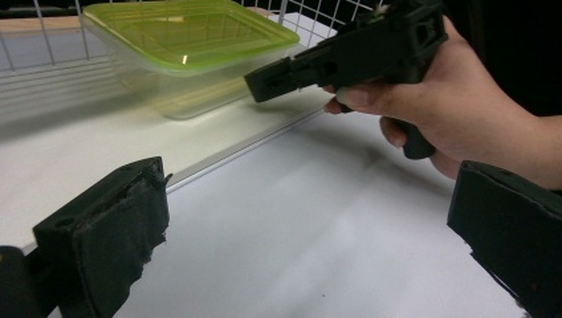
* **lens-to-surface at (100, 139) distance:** 18.4 cm
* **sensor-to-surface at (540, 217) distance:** 6.4 cm
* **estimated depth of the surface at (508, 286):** 7.2 cm
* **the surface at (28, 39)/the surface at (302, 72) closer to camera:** The surface at (302, 72)
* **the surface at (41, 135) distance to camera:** 17.5 cm
